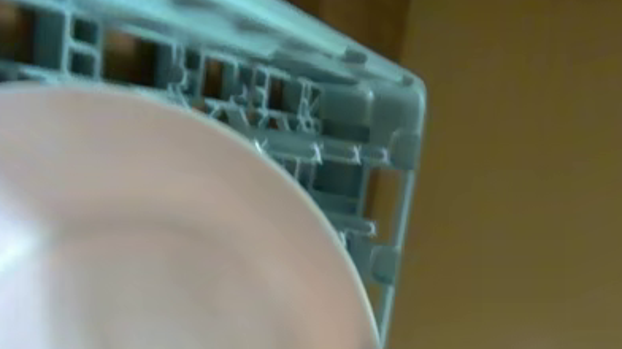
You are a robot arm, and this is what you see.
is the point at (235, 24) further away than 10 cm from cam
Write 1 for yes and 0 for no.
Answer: 1
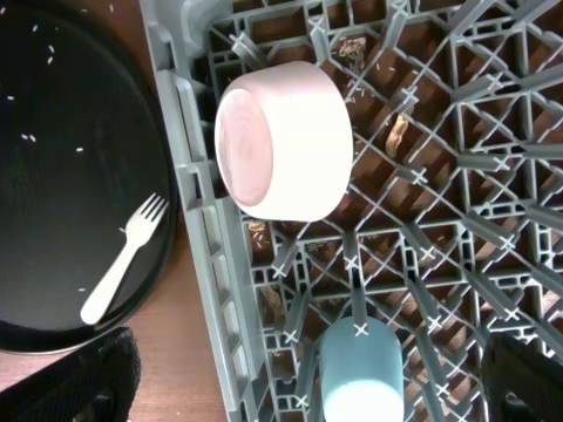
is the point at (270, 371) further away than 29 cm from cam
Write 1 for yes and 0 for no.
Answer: 1
